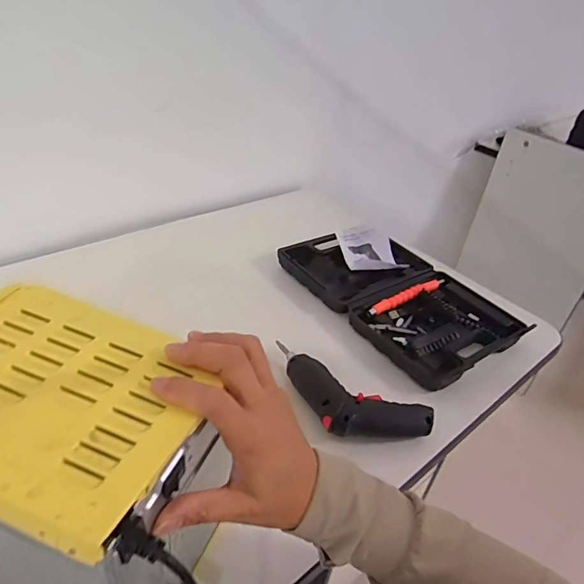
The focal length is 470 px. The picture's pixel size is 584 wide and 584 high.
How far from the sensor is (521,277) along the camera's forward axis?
6.037 ft

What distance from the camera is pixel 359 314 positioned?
0.693m

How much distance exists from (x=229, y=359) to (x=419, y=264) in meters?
0.571

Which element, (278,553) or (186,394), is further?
(278,553)

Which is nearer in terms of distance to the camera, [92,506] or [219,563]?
[92,506]

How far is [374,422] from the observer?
0.503 m

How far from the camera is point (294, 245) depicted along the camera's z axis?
806 millimetres

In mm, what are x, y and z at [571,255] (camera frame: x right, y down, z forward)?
(969, -127, 1645)

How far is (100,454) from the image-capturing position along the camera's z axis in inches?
10.27

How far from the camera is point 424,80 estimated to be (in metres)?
1.713

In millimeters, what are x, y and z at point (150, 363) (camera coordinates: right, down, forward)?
(-96, 49, 322)

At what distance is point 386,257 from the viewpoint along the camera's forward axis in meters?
0.831

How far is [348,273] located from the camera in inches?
30.73

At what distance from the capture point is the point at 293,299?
0.732 m

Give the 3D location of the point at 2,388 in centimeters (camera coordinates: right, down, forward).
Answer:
(-18.0, 6.0, 29.4)

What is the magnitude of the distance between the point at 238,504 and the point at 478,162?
5.535ft

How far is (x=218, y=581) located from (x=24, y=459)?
21.4cm

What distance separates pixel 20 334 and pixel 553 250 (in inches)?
69.03

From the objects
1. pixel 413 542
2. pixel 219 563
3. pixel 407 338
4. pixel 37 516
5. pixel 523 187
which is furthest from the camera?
pixel 523 187

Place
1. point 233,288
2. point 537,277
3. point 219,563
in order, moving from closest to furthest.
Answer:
point 219,563
point 233,288
point 537,277

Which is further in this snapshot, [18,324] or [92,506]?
[18,324]

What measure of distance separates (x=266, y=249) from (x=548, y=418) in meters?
1.708

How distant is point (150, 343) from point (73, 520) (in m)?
0.132
